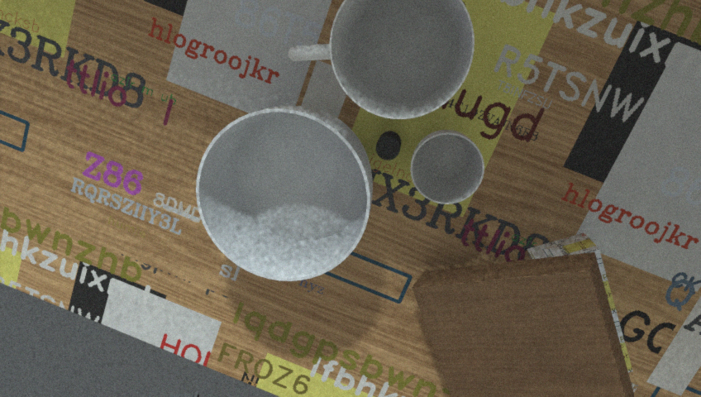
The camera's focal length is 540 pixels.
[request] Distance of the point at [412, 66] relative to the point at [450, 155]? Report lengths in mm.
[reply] around 80 millimetres
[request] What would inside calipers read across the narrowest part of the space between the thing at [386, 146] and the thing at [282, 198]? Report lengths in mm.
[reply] around 8 millimetres
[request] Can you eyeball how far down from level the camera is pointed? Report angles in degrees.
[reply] around 74 deg
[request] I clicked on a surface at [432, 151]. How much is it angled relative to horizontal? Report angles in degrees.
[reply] around 0 deg
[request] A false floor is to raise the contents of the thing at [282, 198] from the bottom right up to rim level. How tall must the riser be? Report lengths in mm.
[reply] around 73 millimetres
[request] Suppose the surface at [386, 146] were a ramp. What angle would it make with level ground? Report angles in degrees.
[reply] around 0 deg
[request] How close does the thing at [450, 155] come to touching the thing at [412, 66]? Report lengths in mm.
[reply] around 22 millimetres
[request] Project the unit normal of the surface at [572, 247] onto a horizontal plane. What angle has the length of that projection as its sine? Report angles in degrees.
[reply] around 90 deg
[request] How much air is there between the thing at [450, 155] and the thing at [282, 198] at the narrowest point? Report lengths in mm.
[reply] around 30 millimetres
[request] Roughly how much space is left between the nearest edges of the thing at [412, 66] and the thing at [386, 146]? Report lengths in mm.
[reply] around 23 millimetres
